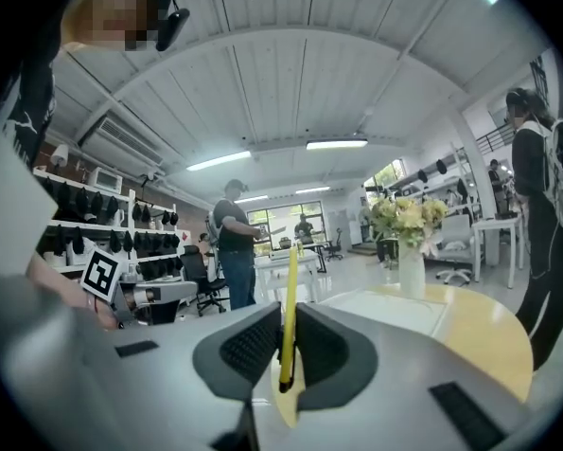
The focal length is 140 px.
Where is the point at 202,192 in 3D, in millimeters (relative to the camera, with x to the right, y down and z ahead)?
(-2600, -1077, 4328)

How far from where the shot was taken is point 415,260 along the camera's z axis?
272mm

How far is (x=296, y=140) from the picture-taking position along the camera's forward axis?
262.1cm

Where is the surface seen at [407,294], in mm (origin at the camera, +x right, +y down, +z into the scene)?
(340, 185, 277)

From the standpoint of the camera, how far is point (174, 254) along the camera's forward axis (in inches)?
95.26

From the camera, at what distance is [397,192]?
273.9 cm

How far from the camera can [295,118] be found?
212.8 cm

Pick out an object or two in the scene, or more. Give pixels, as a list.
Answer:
- knife (290, 306)

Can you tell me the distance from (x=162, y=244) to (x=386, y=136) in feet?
17.051

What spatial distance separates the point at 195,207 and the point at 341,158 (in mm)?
4584

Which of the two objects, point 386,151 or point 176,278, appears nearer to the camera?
point 176,278

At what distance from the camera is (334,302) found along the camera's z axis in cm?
33.7

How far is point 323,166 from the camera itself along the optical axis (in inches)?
155.24

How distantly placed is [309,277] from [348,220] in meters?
4.339

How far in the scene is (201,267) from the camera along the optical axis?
2.373 metres

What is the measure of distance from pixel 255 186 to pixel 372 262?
13.712 feet

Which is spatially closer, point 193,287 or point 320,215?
point 193,287

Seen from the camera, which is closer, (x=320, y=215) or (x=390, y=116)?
(x=390, y=116)
